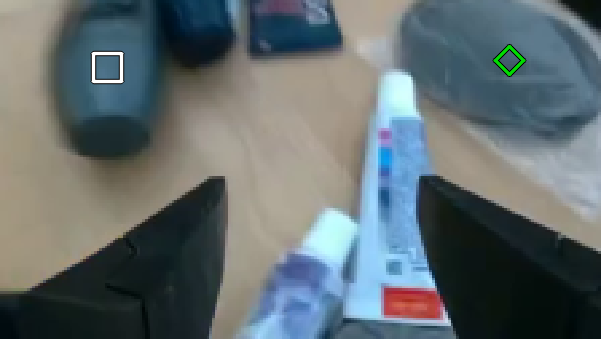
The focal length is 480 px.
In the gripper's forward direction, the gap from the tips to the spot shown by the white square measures 75 mm.
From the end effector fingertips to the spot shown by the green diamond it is 158 mm.
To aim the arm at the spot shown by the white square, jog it 71 mm left and 10 mm up.
